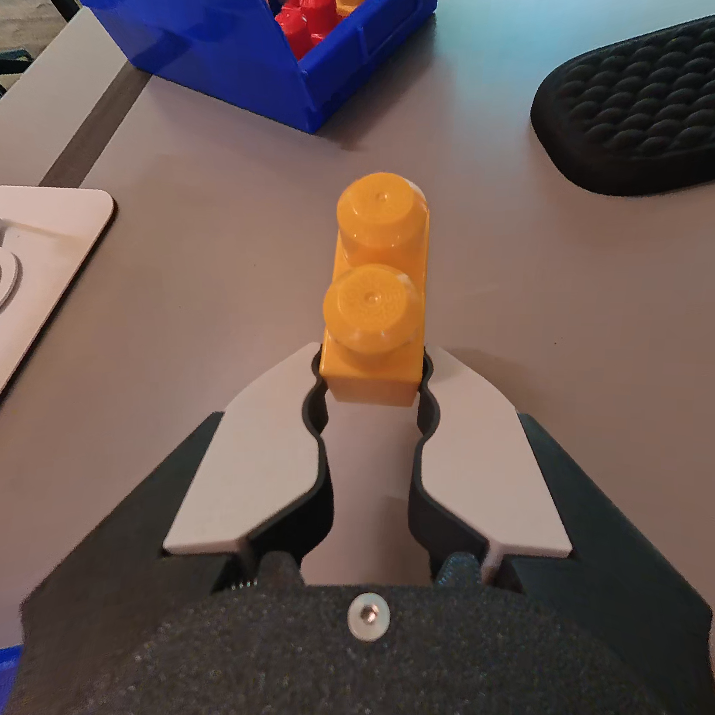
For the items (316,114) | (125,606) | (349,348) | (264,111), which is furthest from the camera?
(264,111)

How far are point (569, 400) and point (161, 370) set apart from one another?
0.244 metres

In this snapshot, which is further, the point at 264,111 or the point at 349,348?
the point at 264,111

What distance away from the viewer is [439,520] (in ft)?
0.218

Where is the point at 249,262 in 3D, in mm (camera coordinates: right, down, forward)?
(-76, -67, 259)

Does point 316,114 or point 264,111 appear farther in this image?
point 264,111

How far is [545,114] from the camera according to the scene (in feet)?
0.800

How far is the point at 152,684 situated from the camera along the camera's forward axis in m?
0.042

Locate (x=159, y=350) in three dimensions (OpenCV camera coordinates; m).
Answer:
(-0.130, -0.004, 0.241)

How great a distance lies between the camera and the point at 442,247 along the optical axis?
0.761ft

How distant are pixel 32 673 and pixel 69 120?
1.664 feet

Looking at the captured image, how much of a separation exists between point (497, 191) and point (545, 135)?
5.4cm

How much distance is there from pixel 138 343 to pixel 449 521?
0.819 ft

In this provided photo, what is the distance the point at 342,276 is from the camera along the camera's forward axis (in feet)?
0.323

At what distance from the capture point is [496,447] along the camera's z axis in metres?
0.080

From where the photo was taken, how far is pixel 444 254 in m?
0.229

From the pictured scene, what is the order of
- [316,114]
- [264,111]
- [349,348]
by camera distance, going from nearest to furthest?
[349,348] < [316,114] < [264,111]

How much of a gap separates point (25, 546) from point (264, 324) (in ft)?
0.594

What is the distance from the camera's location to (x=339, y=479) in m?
0.183

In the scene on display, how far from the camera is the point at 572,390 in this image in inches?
6.99

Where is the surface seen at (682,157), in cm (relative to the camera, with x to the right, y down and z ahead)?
(19.1, -11.7, 20.2)

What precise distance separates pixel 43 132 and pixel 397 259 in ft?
1.549
